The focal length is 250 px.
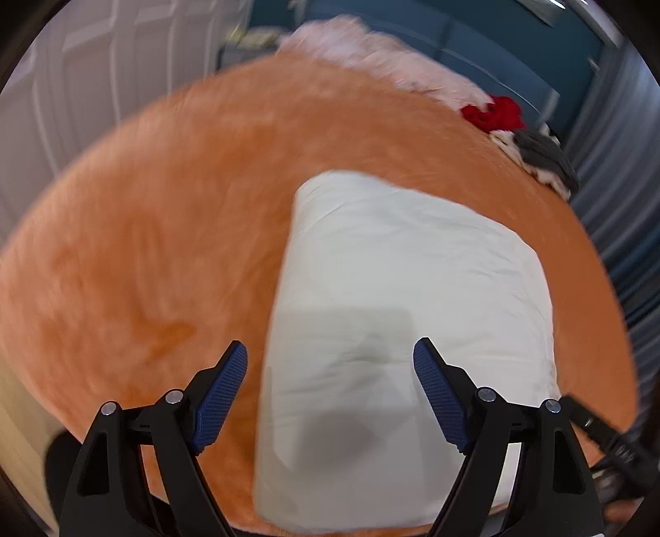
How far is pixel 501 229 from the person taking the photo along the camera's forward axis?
218 mm

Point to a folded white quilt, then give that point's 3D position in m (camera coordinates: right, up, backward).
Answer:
(396,298), at (0.042, -0.013, -0.161)

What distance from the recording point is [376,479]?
0.10 meters

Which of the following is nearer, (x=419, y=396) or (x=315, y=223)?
(x=419, y=396)

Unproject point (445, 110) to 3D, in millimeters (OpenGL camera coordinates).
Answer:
(531, 778, -919)

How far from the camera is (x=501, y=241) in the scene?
207 millimetres

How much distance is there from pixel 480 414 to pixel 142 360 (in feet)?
0.71

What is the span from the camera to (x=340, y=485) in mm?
97

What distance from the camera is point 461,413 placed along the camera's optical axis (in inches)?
2.52

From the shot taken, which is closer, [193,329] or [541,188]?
[193,329]

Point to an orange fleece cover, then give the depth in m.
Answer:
[165,231], 0.223 m

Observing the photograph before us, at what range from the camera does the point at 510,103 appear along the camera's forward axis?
959mm

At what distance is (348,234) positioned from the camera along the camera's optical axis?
7.49 inches

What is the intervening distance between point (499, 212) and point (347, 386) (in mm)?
517

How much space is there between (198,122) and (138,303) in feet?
1.19

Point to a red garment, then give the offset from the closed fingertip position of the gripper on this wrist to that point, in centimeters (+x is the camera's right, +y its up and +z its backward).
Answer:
[495,114], offset (87.1, 90.2, -81.0)

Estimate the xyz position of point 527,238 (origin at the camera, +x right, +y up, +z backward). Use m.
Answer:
(0.430, 0.087, -0.437)

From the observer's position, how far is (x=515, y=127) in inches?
36.63

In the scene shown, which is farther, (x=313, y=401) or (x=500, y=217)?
(x=500, y=217)

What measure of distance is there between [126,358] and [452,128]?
1.03m
